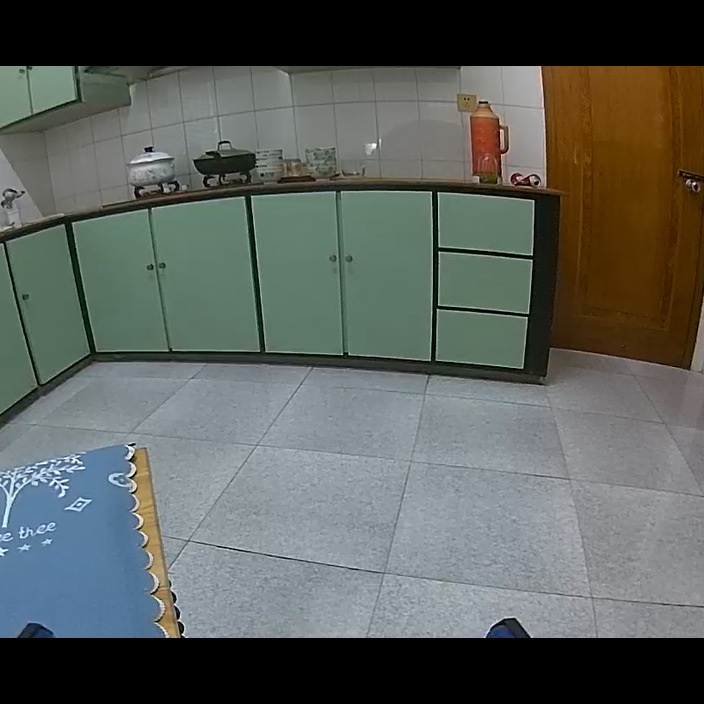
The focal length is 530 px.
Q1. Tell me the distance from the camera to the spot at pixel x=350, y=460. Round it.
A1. 1.6 meters

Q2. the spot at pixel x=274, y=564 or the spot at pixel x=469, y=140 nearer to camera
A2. the spot at pixel x=274, y=564

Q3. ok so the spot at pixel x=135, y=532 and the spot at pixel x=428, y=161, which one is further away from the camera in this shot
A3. the spot at pixel x=428, y=161

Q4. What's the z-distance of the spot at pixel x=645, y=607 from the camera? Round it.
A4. 1.0 meters

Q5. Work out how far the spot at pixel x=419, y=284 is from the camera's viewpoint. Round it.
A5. 2.1 meters

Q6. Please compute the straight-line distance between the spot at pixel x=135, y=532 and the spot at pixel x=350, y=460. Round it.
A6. 1.1 meters

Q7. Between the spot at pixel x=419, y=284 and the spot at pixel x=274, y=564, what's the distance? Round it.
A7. 1.3 meters

